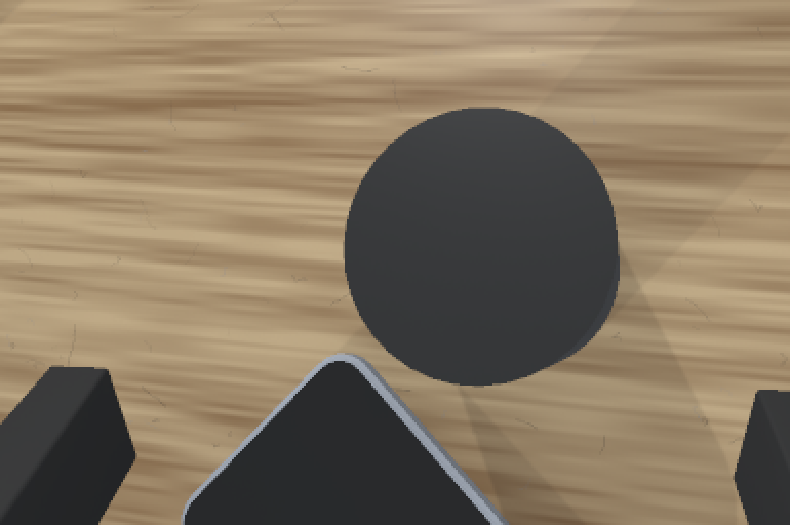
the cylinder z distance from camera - 6.1 inches
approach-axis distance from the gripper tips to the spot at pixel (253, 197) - 5.2 inches
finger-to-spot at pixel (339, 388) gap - 4.7 inches
